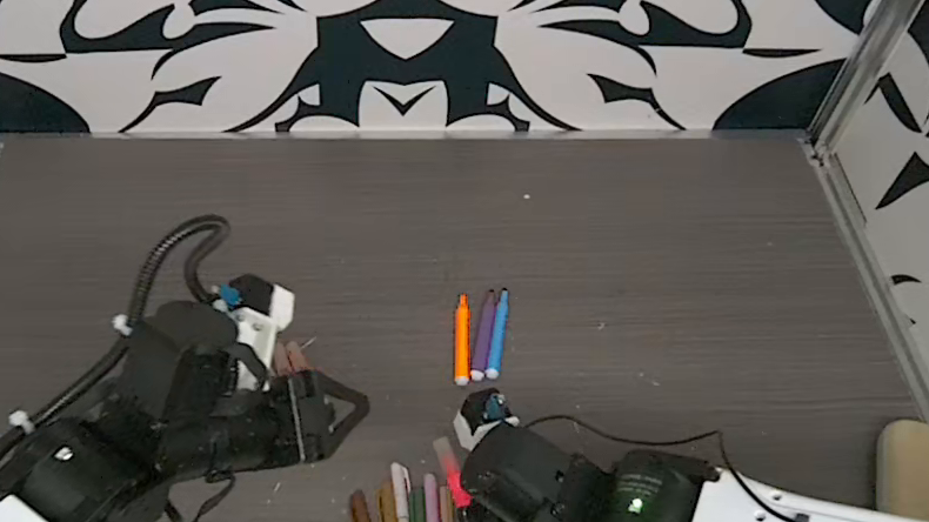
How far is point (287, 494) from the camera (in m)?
0.910
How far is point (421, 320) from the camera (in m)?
1.045
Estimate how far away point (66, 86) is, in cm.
120.6
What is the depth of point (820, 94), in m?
1.222
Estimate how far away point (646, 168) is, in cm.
124.8
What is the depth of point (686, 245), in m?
1.116
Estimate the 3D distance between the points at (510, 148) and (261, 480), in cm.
59.5
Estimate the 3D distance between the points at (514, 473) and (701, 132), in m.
0.834
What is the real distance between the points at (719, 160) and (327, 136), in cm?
55.1
